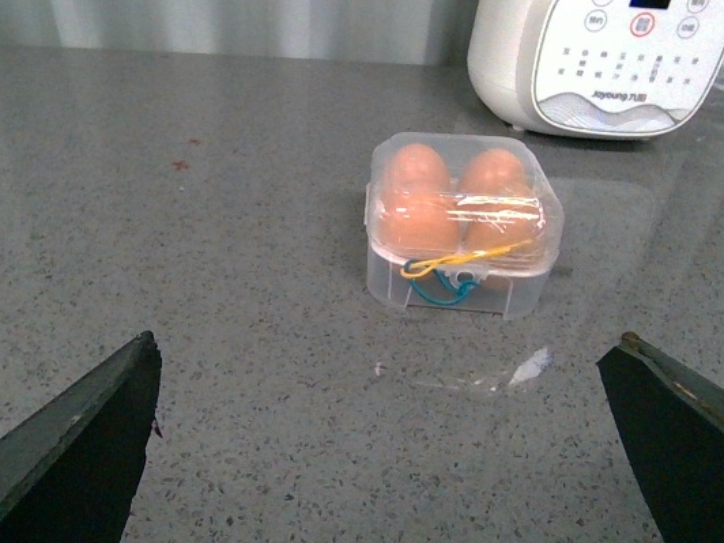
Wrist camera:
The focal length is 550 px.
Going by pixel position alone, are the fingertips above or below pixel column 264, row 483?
above
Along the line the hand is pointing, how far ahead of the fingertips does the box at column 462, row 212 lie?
16.0 centimetres
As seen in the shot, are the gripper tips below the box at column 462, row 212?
yes
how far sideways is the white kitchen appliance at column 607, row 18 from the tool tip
right: 20.4 centimetres
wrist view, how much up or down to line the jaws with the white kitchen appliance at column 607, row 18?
up: 0.8 centimetres
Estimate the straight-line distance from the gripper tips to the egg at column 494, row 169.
22.9 centimetres
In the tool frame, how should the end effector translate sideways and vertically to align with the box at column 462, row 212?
right: 5.5 centimetres, then down: 5.4 centimetres
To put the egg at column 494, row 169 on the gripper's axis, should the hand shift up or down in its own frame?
down
